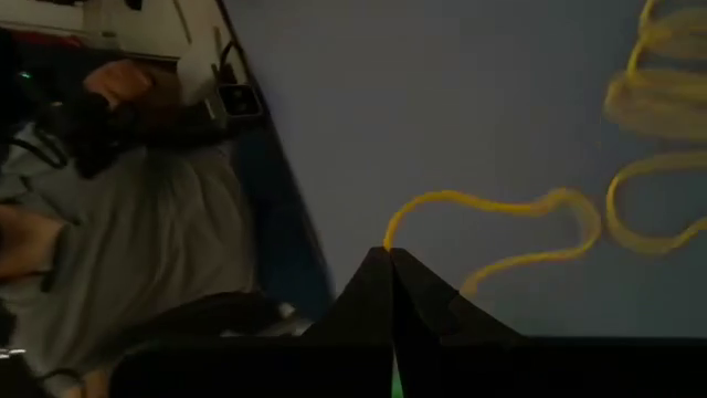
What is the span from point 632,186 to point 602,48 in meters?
0.068

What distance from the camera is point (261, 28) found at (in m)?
0.392

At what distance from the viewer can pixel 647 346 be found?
0.117ft

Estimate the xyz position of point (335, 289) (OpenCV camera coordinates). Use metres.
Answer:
(-0.022, 0.091, 0.373)

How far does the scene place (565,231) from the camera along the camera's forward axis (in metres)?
0.199

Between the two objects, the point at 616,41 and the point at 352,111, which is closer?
the point at 616,41

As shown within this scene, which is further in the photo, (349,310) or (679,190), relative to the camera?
(679,190)

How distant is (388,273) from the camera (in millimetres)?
85

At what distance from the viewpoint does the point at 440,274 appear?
269mm

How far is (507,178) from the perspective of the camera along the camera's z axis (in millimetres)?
218

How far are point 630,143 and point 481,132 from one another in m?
0.078

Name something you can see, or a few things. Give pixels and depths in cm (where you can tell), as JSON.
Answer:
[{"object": "slack curve", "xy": [552, 205], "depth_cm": 20.1}, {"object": "yellow rubber band", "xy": [506, 208]}]

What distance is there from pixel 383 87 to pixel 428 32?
53mm

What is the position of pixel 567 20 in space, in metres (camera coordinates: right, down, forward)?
(0.107, -0.092, 0.181)

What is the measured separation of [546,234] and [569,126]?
2.42 inches

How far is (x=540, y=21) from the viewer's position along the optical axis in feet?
0.622

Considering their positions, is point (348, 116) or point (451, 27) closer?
point (451, 27)

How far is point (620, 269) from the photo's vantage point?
0.182 meters
